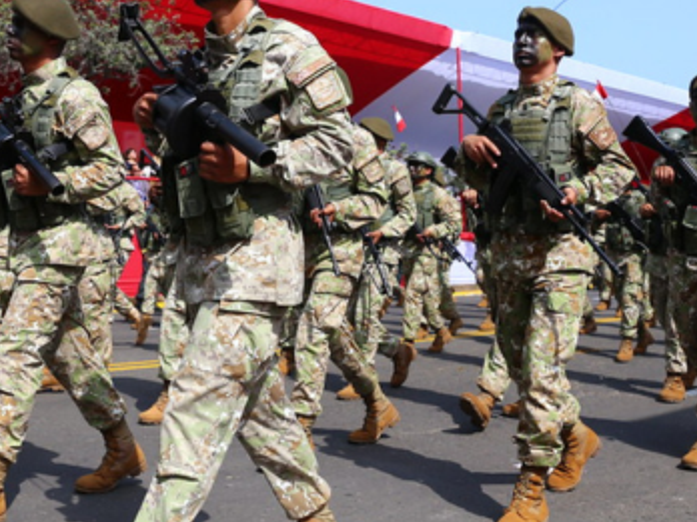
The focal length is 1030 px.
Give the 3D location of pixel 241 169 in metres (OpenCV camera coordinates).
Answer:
(-0.35, -0.30, 3.32)

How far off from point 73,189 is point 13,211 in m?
0.38

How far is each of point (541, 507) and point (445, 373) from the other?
5140 millimetres

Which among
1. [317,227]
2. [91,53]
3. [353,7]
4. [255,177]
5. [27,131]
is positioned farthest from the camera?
[353,7]

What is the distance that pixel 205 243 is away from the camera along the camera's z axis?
3.54m

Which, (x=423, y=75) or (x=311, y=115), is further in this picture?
(x=423, y=75)

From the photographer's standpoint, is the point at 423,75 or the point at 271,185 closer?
the point at 271,185

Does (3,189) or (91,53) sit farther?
(91,53)

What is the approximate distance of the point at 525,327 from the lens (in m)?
5.09

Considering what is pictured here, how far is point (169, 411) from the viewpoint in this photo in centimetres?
341

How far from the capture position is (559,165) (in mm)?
4930

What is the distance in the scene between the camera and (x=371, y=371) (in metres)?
6.37

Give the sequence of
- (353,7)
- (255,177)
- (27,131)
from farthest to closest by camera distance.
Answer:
1. (353,7)
2. (27,131)
3. (255,177)

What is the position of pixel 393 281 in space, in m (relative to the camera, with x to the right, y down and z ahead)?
(0.46, 0.20, 10.55)

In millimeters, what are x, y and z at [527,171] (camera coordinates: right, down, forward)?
(842, -425, 4877)

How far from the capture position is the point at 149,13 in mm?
19319

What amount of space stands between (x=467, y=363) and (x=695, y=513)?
5.50 m

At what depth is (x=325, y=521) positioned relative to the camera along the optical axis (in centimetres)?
378

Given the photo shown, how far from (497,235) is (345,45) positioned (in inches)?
744

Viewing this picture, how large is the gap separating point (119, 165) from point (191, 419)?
5.93ft

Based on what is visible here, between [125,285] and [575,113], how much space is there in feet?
39.6

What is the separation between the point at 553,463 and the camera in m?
4.58

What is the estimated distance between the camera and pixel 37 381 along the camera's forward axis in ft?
14.9
